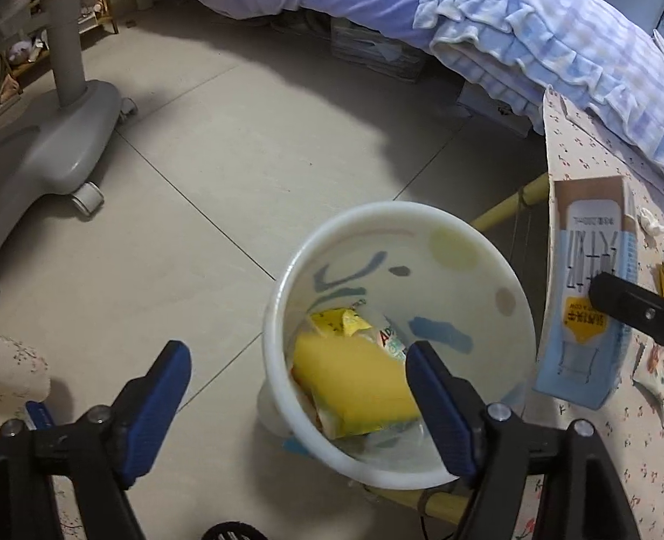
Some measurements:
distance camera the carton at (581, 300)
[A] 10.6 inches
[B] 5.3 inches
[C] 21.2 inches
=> B
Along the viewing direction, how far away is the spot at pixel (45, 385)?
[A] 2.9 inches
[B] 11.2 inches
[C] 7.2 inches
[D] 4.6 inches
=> B
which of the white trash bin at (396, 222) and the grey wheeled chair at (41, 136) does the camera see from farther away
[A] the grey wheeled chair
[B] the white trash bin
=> A
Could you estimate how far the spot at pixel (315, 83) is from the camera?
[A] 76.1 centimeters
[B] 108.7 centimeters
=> A
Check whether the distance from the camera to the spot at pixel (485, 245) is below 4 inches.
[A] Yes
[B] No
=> B
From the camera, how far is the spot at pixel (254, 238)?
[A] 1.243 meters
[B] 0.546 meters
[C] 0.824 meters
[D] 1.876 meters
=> B
